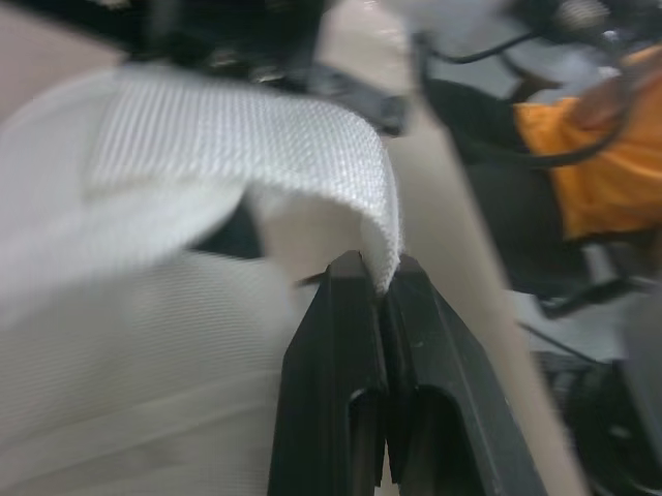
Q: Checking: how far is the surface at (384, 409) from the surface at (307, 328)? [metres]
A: 0.017 metres
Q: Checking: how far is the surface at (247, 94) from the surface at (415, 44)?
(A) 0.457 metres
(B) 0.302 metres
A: (B) 0.302 metres
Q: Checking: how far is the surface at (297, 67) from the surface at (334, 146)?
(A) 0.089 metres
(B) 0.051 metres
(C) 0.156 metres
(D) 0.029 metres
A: (D) 0.029 metres
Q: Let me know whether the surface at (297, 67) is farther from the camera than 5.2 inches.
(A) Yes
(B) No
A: (B) No
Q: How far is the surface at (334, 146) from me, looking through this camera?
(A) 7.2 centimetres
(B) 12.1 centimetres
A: (A) 7.2 centimetres
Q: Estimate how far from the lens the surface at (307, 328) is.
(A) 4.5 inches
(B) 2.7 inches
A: (B) 2.7 inches
